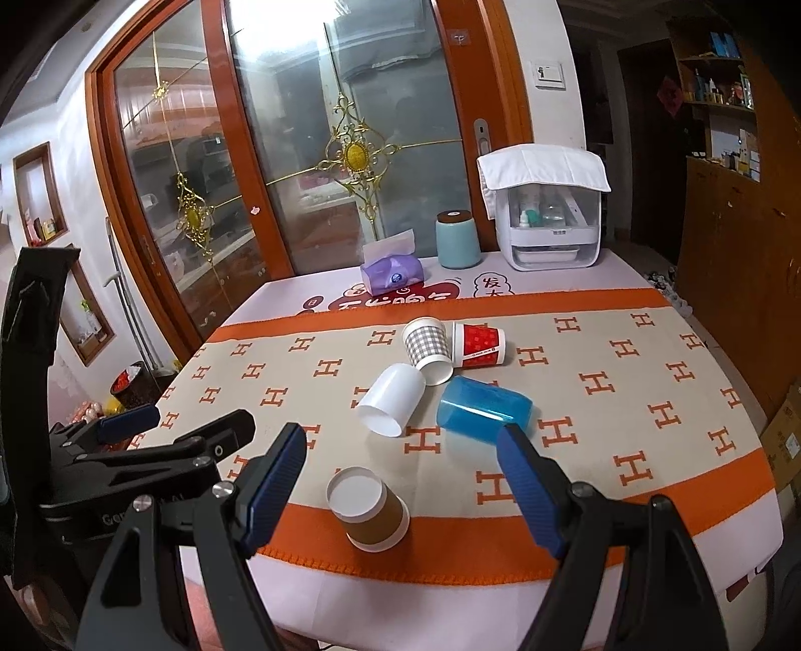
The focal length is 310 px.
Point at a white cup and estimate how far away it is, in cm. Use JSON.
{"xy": [393, 396], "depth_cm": 37.6}
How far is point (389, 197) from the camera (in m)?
0.811
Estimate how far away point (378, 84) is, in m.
0.605
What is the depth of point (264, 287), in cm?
94.8
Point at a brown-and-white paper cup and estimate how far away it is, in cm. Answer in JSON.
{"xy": [374, 516], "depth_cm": 23.6}
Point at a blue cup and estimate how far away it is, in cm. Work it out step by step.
Position in the image: (474, 410)
Opposite edges: (475, 438), (492, 385)
Apparent size = √((492 − 475)² + (438 − 385)²) = 56 px
Real size ≈ 6.6 cm
Distance = focal length × real size ÷ apparent size = 310 × 6.6 ÷ 56 = 36.5 cm
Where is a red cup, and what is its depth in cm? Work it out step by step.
Position in the image: (479, 346)
Opposite edges: (452, 345), (505, 345)
Apparent size = 505 − 452 = 53 px
Real size ≈ 7.8 cm
Distance = focal length × real size ÷ apparent size = 310 × 7.8 ÷ 53 = 45.6 cm
